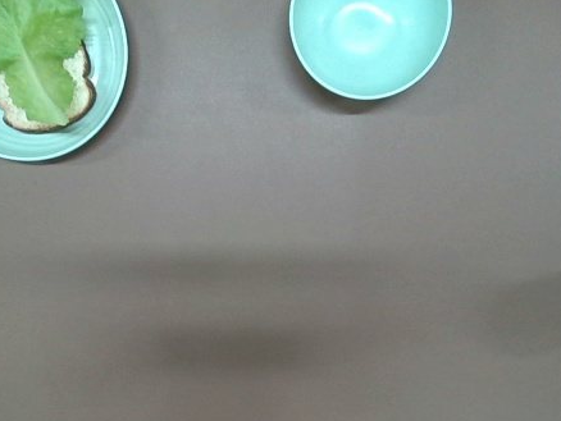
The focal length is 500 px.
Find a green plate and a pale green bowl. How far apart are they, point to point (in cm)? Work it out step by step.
Green plate: pixel (101, 18), depth ≈ 45.8 cm
Pale green bowl: pixel (369, 22), depth ≈ 44.9 cm
Gap across the image ≈ 24.6 cm
Depth gap = 45.8 - 44.9 = 0.9 cm
Distance = sqrt(gap across the image^2 + depth gap^2) = sqrt(24.6^2 + 0.9^2) = 24.6 cm
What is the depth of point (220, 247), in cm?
50.7
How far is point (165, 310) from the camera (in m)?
0.522
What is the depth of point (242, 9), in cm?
46.1
